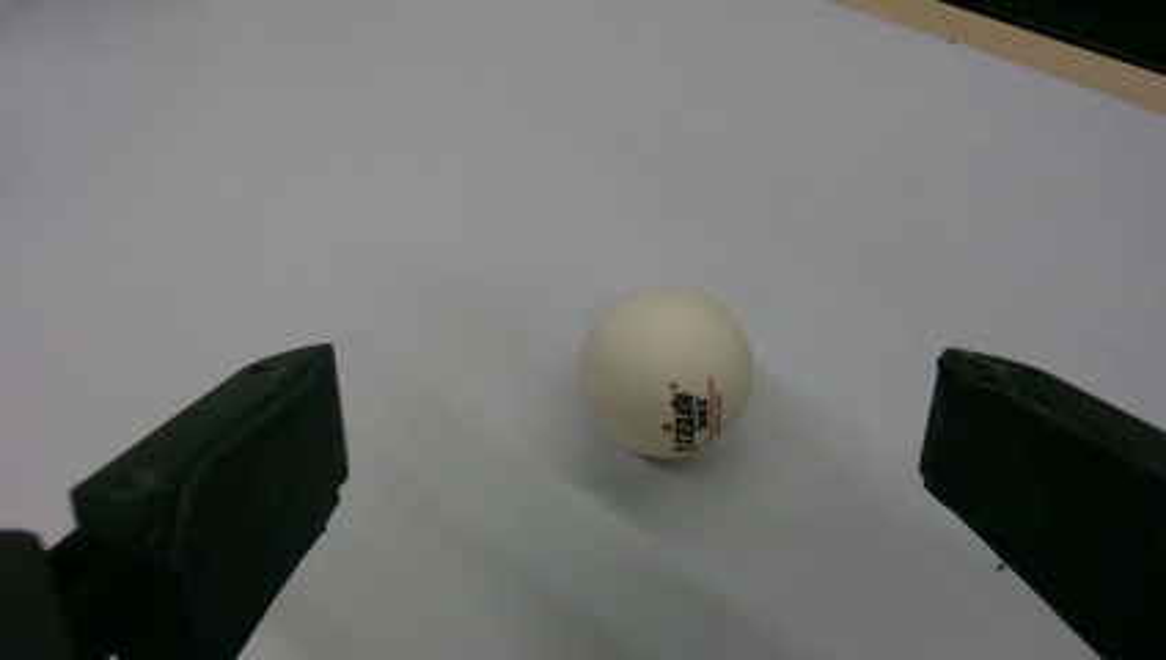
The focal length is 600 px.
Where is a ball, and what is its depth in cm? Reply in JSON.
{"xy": [666, 372], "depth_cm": 12.4}
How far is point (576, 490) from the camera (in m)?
0.143
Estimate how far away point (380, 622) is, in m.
0.125
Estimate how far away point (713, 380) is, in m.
0.124
